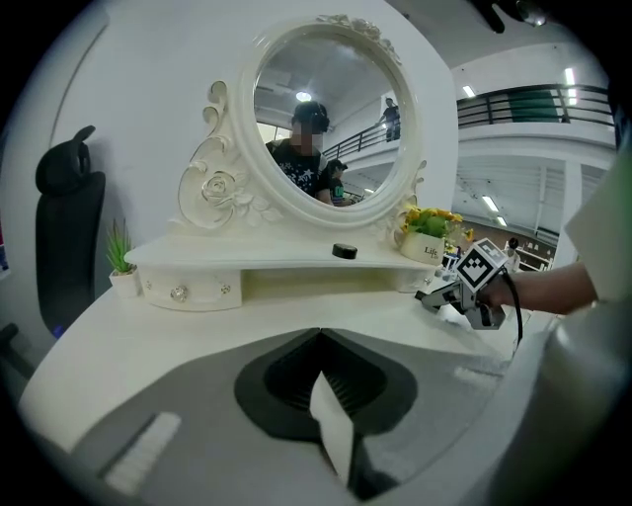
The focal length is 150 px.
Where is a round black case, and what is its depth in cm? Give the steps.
Location: (343, 251)
Endpoints: (332, 249), (355, 253)
Apparent span = sqrt((355 - 332)^2 + (253 - 249)^2) = 23 px
Actual span: about 4.6 cm
Depth = focal length * actual span / apparent span = 150 * 4.6 / 23 = 30.0 cm
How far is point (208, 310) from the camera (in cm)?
19.6
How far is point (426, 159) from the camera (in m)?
0.38
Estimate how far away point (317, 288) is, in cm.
33.8
